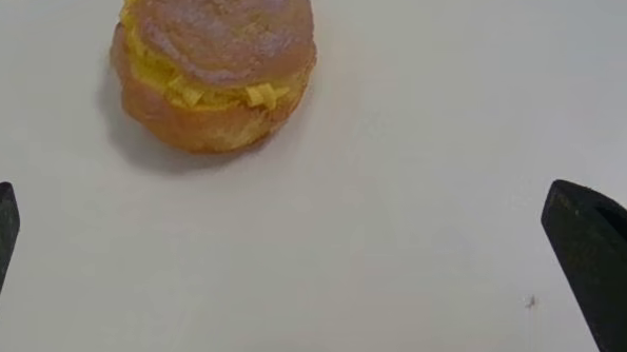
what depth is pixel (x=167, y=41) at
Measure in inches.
8.7 in.
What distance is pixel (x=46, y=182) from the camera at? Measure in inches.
10.4 in.
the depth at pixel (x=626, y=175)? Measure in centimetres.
25.8 cm.
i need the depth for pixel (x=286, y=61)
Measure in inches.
9.1 in.
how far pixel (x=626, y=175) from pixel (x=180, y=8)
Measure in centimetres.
16.8 cm.
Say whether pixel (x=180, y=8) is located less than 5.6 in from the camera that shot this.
No.
